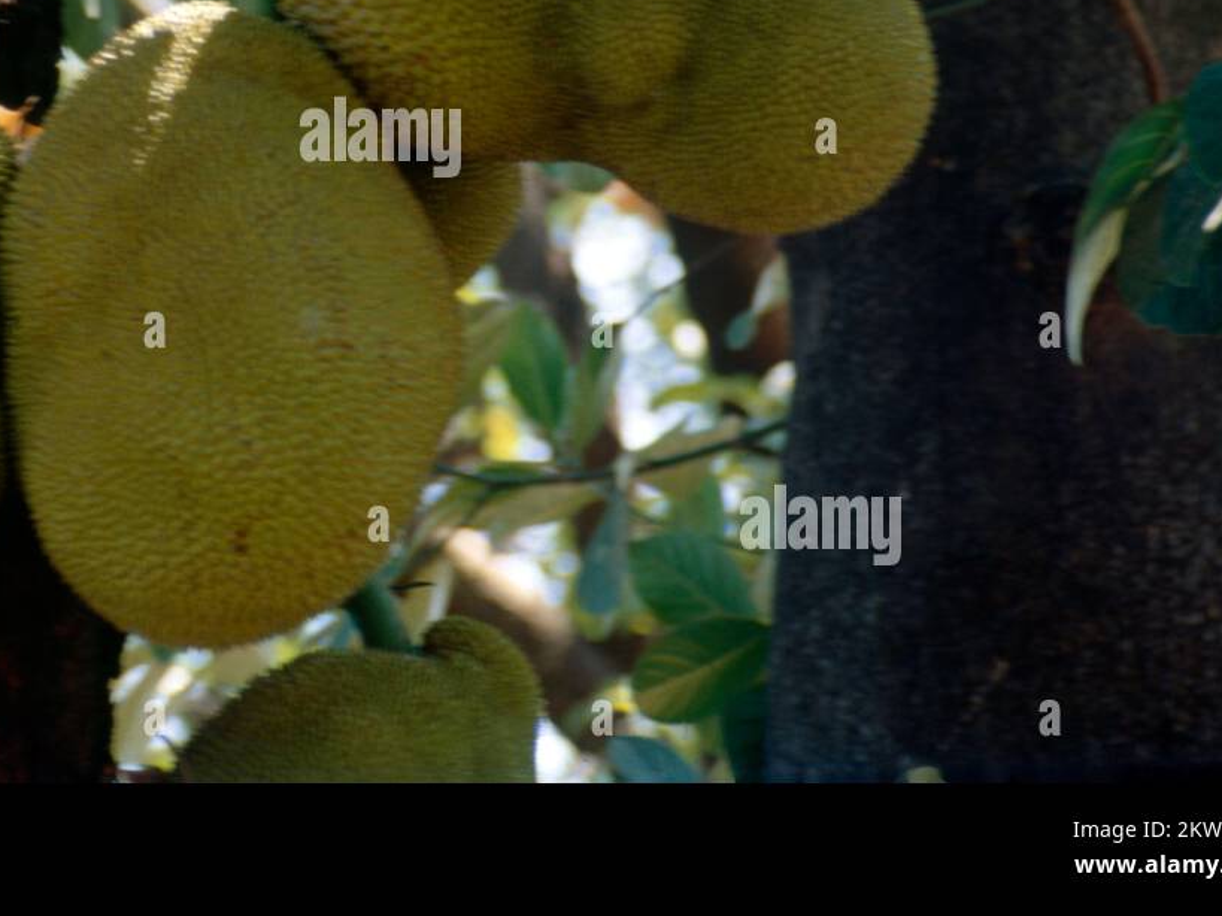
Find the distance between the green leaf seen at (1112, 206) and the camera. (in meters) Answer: Approximately 2.14 metres.
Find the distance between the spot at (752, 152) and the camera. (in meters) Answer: Approximately 1.86 metres.
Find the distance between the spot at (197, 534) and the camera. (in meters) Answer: Approximately 1.69 metres.
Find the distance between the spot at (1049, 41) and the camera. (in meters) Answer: Approximately 2.39 metres.
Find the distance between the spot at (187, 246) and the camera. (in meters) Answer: Approximately 1.73 metres.
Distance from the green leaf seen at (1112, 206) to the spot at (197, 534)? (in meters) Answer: Approximately 0.77 metres.
